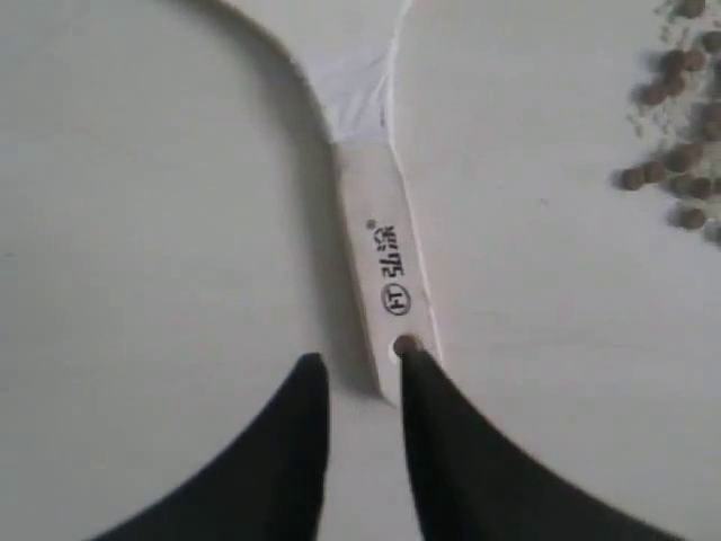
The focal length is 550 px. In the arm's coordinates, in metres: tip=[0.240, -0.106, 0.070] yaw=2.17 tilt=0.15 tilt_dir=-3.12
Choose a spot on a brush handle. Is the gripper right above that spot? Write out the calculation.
Brush handle: at (383, 249)
Where the gripper would land: (343, 277)
Offset right in the picture ≈ 0.014 m
Offset up in the picture ≈ 0.013 m
Picture right, in the arm's axes = (cos(yaw), sin(yaw)) = (cos(2.17), sin(2.17)) = (-0.564, 0.826)
Picture up, in the arm's axes = (-sin(yaw), cos(yaw)) = (-0.826, -0.564)
Move = offset right × picture right + offset up × picture up = 0.014 × (-0.564, 0.826) + 0.013 × (-0.826, -0.564) = (-0.019, 0.004) m
Target = tip + move = (0.240, -0.106) + (-0.019, 0.004) = (0.221, -0.102) m
Length of the move = √((-0.019)² + 0.004²) = 0.019 m
Lined up (within 0.02 m)? 0.019 < 0.02, so yes
